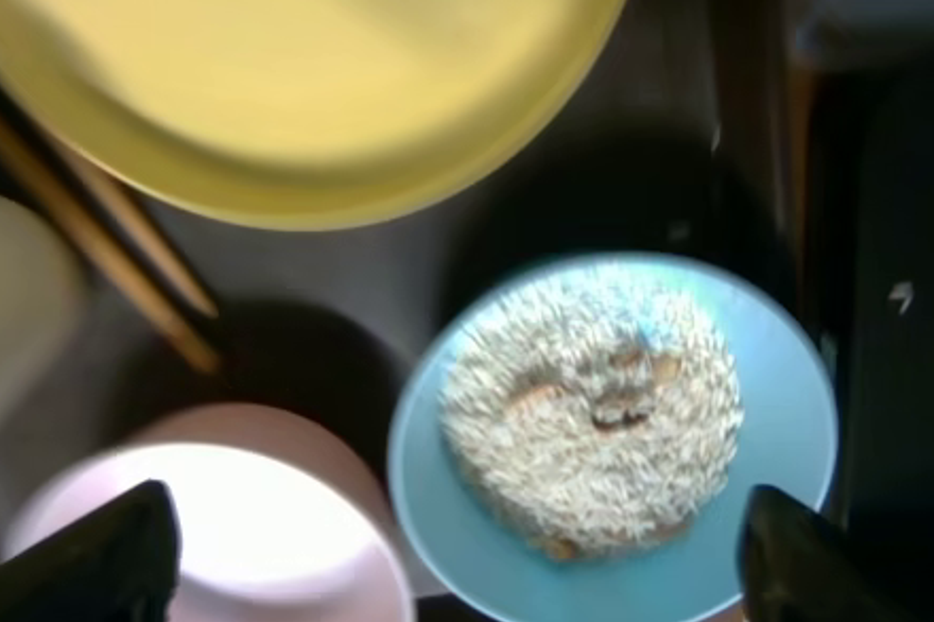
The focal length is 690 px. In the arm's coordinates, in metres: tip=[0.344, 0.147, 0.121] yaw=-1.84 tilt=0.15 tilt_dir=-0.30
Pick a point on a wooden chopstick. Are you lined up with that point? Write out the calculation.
Wooden chopstick: pixel (35, 177)
Where the gripper would land: (450, 284)
Error right in the picture ~ -0.130 m
Error up in the picture ~ 0.034 m
Picture right, in the arm's axes = (cos(yaw), sin(yaw)) = (cos(-1.84), sin(-1.84)) = (-0.266, -0.964)
Picture up, in the arm's axes = (-sin(yaw), cos(yaw)) = (0.964, -0.266)
Move = error right * picture right + error up * picture up = -0.130 * (-0.266, -0.964) + 0.034 * (0.964, -0.266) = (0.067, 0.116) m
Target = tip + move = (0.344, 0.147) + (0.067, 0.116) = (0.411, 0.263) m
Length of the move = sqrt(0.067**2 + 0.116**2) = 0.134 m
Lined up (within 0.02 m)? 0.134 >= 0.02, so no
